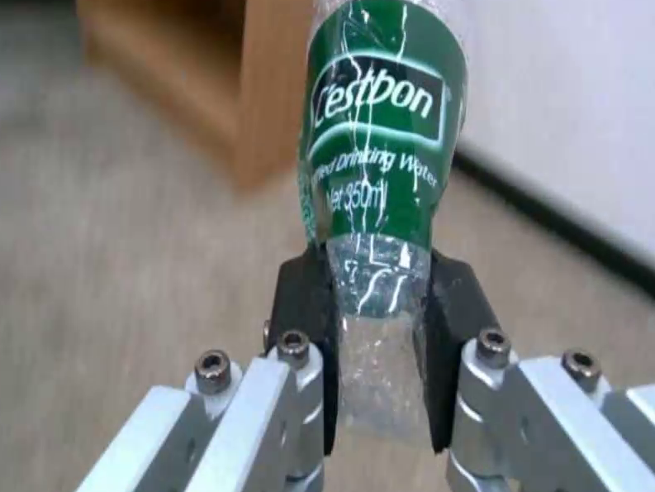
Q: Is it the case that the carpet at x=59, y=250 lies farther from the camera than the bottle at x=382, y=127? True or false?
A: true
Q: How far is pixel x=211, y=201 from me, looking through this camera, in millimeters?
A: 581 mm
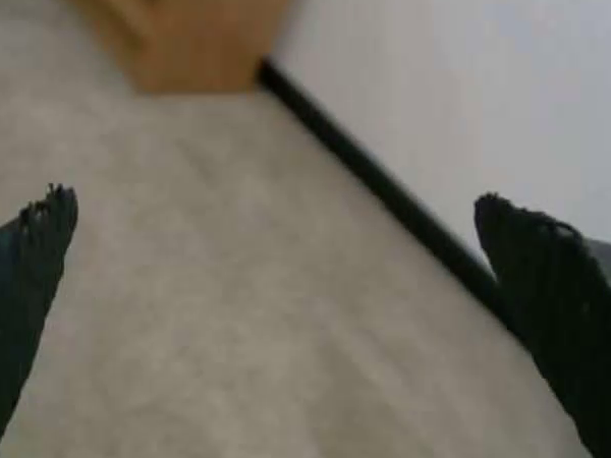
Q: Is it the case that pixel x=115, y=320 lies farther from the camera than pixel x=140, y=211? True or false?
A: false
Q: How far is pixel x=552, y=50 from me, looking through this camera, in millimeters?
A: 845 mm
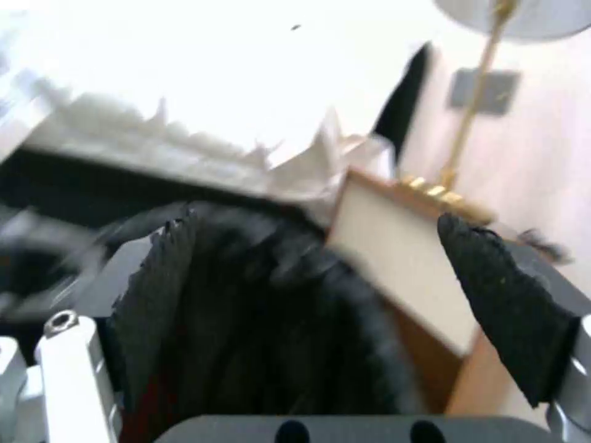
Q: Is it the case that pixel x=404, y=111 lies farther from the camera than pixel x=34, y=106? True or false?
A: true
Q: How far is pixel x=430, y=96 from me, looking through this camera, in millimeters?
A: 1025 mm
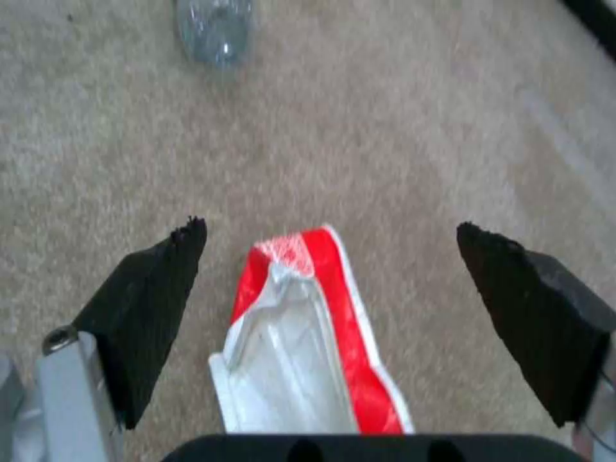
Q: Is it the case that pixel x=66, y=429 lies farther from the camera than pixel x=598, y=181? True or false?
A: false
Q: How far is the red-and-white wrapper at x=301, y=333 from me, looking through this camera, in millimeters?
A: 189 mm
